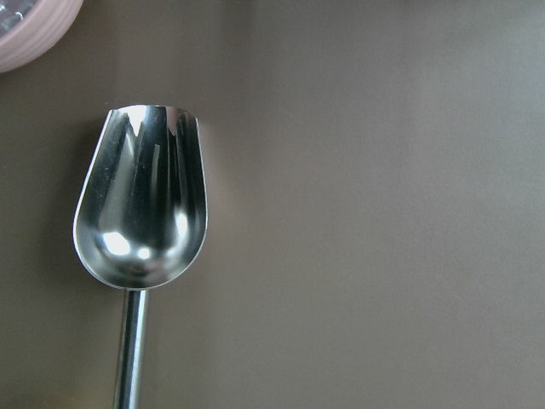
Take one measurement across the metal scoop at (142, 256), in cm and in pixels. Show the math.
Actual size ~ 8.5 cm
Opposite edges: (73, 237), (185, 269)
Size in pixels = sqrt((185 - 73)**2 + (269 - 237)**2) = 116 px
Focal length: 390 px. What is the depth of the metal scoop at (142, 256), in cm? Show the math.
Depth = focal length * actual size / size in pixels = 390 * 8.5 / 116 = 28.6 cm
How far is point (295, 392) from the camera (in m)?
0.340
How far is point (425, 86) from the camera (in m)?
0.335
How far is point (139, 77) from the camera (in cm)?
32.6
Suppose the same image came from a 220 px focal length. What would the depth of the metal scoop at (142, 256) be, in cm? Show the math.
Depth = focal length * actual size / size in pixels = 220 * 8.5 / 116 = 16.1 cm
